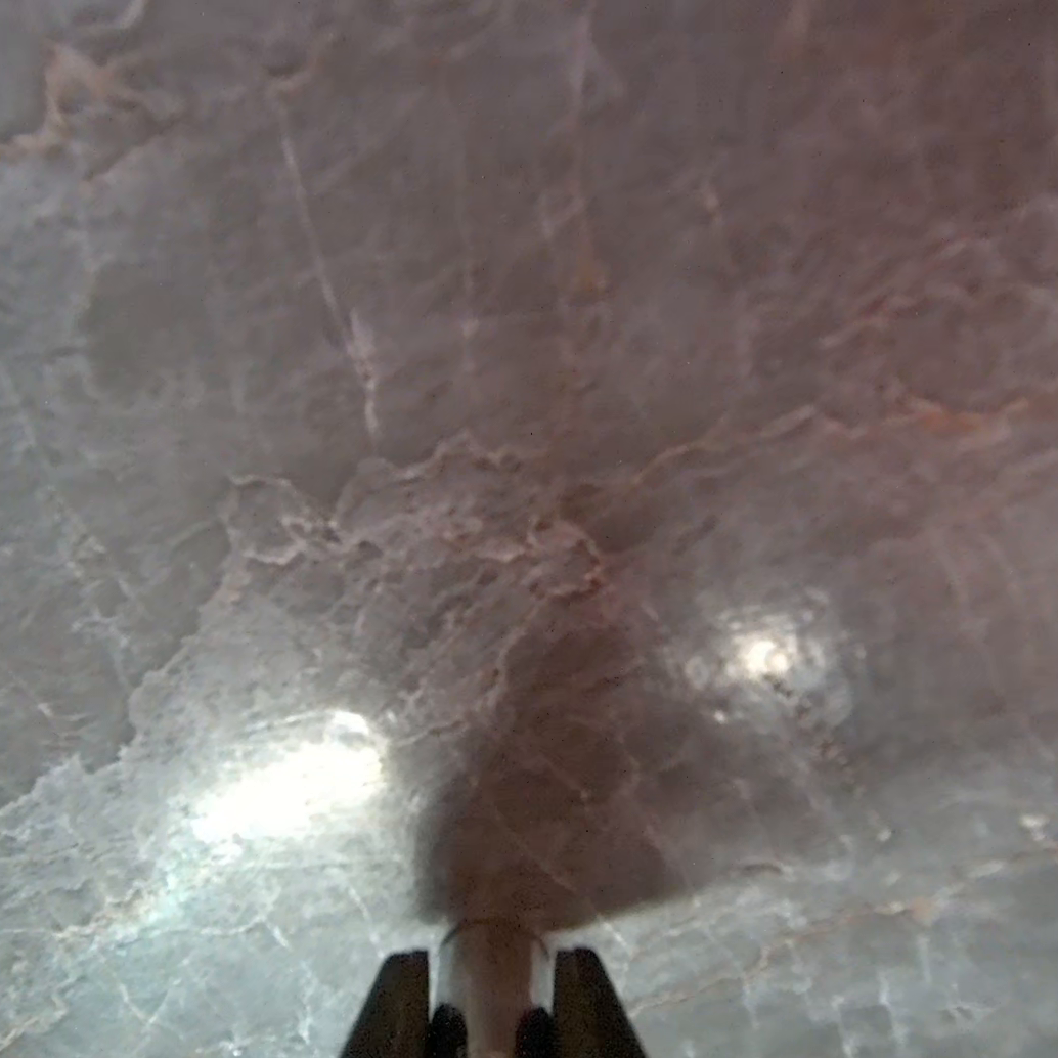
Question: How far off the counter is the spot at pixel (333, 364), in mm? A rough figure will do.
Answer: 0mm

